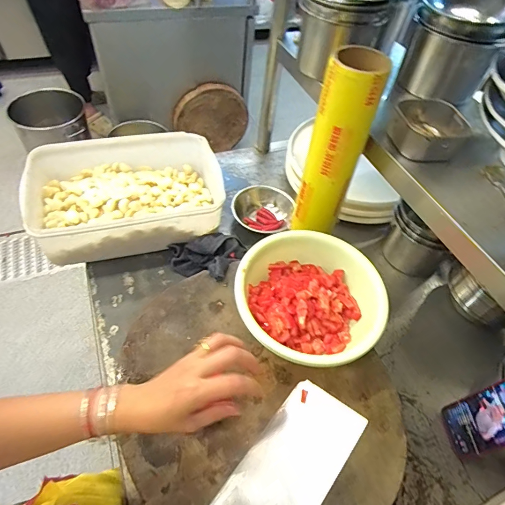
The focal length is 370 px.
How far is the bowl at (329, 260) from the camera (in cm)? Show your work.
Edge pixels: (234, 298), (388, 298)
Physical size: about 24.7 cm
Size in pixels = 388 - 234 = 154 px
Depth = focal length * physical size / size in pixels = 370 * 24.7 / 154 = 59.3 cm
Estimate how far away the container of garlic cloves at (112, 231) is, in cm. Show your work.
Edge pixels: (20, 208), (223, 185)
Physical size: about 44.1 cm
Size in pixels = sqrt((223 - 20)^2 + (208 - 185)^2) = 204 px
Depth = focal length * physical size / size in pixels = 370 * 44.1 / 204 = 80.0 cm
